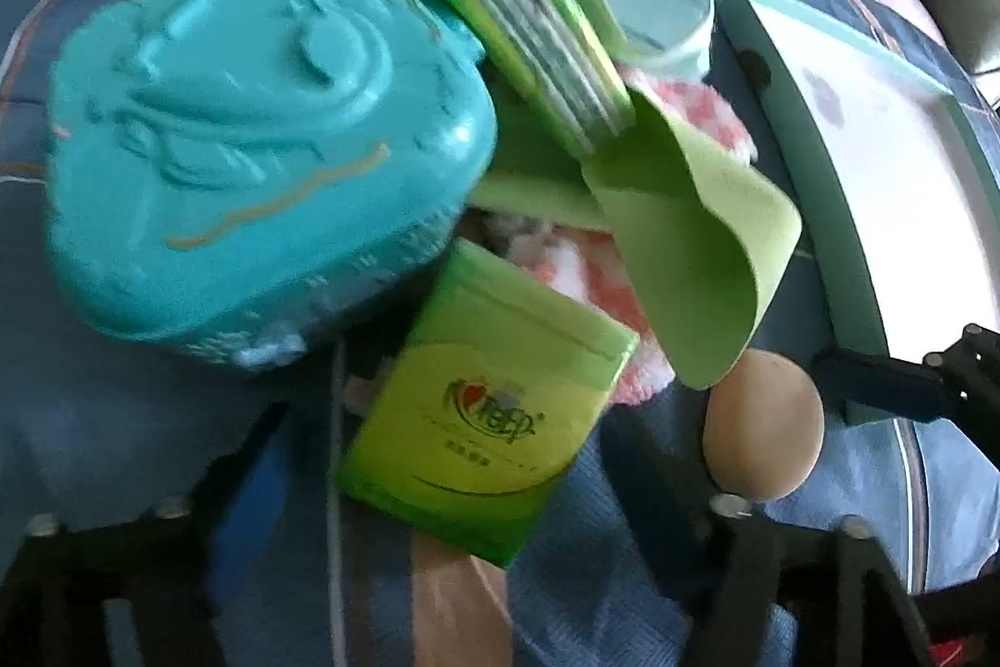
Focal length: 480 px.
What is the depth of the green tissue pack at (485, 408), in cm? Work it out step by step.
Real size: about 4.4 cm
Opposite edges: (397, 362), (576, 455)
Size in the image = sqrt((576 - 397)^2 + (455 - 362)^2) = 202 px
Depth = focal length * real size / size in the image = 480 * 4.4 / 202 = 10.5 cm
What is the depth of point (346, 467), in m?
0.101
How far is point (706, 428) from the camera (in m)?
0.126
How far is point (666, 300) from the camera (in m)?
0.088
